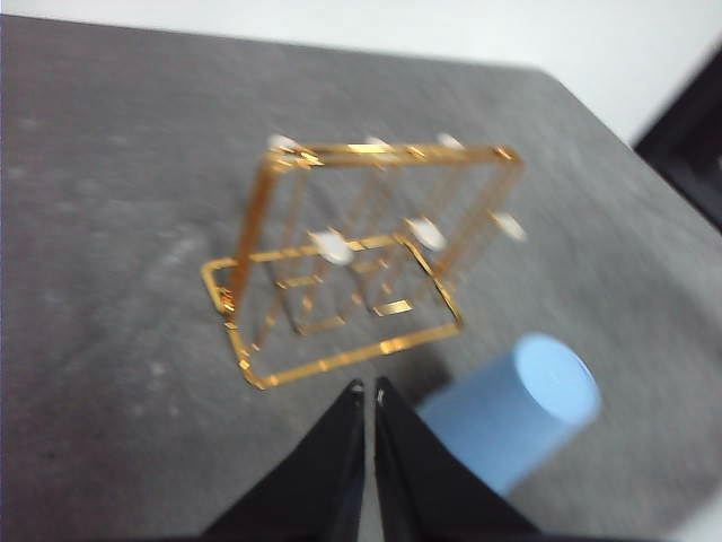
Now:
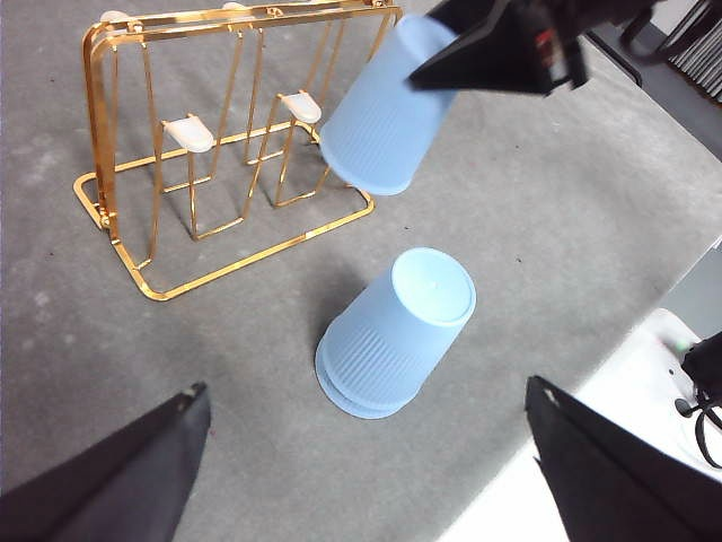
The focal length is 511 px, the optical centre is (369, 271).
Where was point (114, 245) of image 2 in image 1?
[229, 329]
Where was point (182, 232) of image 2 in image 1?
[287, 324]
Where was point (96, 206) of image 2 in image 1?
[220, 291]
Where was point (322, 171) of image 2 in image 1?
[419, 286]
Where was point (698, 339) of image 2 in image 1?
out of view
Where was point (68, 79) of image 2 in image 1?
[213, 179]
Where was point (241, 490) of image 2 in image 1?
out of view
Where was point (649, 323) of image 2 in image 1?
out of view
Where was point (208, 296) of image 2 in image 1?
[301, 390]
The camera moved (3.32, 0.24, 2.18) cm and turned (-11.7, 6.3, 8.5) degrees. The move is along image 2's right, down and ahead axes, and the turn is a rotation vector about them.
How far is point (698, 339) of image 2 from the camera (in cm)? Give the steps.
Match in image 1: out of view, so can't triangulate
Depth by eye ≈ 57.7 cm
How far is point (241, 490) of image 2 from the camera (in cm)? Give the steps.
Match in image 1: out of view, so can't triangulate
Depth by eye ≈ 33.8 cm
